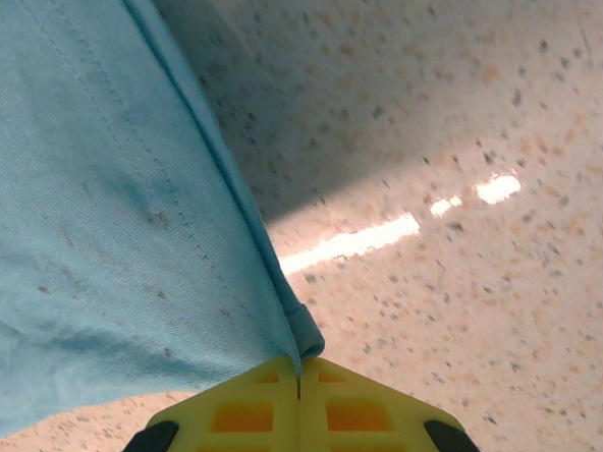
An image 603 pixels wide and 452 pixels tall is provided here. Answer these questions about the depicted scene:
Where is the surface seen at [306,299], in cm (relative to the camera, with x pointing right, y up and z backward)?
(0.2, -2.6, -14.3)

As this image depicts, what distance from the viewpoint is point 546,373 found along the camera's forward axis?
0.15m

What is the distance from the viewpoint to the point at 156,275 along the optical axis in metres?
0.13

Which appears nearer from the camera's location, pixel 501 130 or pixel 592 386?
pixel 501 130

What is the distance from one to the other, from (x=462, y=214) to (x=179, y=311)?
96 millimetres

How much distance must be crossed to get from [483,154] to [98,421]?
0.659 feet

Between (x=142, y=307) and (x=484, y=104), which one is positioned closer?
(x=484, y=104)

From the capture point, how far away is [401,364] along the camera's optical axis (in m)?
0.15

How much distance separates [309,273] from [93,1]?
0.10 meters

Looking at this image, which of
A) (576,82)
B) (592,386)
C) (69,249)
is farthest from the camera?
(592,386)

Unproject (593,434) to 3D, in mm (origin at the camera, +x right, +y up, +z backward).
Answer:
(119, -85, -162)

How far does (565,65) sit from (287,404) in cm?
10.5

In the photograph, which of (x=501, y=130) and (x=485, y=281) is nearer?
(x=501, y=130)

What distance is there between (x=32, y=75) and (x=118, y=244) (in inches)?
2.11

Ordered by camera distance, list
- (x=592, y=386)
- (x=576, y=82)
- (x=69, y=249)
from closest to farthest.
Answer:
(x=576, y=82), (x=69, y=249), (x=592, y=386)

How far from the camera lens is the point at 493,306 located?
13.8 centimetres

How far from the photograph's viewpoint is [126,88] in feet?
0.35

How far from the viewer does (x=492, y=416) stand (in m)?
0.16

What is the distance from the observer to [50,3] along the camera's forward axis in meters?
0.10

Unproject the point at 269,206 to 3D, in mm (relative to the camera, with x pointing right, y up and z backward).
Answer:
(-10, 6, -127)

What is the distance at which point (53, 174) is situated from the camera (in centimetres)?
12.0

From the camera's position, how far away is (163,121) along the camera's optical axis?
10.9 cm

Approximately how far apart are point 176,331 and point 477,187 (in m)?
0.11
